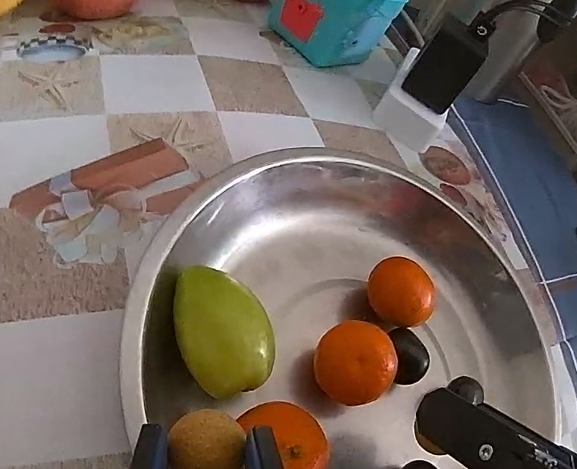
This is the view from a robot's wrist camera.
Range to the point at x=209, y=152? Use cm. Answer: I'd estimate 24.8cm.
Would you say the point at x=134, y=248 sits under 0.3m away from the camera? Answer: yes
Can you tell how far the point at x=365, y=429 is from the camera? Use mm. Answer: Somewhere near 195mm.
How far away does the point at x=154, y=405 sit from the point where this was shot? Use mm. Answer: About 143mm.
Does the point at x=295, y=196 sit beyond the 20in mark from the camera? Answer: no
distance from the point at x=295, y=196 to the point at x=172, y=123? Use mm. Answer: It's about 85mm.
